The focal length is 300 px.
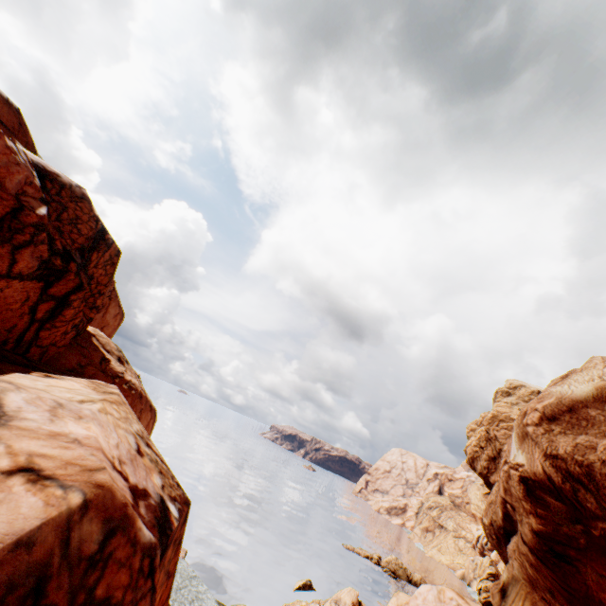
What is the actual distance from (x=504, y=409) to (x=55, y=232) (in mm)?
67245

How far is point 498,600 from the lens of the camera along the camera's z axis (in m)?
16.8

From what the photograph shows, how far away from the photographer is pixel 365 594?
44250 mm

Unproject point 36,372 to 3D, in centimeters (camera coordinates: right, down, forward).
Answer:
(-766, 200, 871)

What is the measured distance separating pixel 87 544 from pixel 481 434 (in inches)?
2427

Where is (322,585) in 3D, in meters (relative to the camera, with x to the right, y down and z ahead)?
(2.65, 38.60, 41.38)

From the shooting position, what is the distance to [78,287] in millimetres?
13852

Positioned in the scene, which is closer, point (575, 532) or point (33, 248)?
point (33, 248)

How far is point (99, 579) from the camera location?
4.57 m

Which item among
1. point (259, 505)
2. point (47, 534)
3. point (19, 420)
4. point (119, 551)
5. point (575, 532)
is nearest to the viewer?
point (47, 534)

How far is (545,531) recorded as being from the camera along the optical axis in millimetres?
13742

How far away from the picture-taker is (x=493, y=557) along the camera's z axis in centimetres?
7125

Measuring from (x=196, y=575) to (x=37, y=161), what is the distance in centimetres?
3932

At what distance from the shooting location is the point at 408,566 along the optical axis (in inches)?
2621

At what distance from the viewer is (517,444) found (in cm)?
1551

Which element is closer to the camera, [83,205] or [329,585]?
[83,205]

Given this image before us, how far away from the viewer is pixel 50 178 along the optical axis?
531 inches

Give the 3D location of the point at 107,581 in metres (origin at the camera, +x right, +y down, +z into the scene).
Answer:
(-2.99, 4.27, 4.64)

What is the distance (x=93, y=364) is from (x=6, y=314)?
6948 millimetres

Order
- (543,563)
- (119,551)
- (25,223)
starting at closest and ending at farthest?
(119,551)
(25,223)
(543,563)

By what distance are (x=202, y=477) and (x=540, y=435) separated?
227 feet

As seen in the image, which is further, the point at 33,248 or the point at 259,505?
the point at 259,505

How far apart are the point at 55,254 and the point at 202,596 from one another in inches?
1302
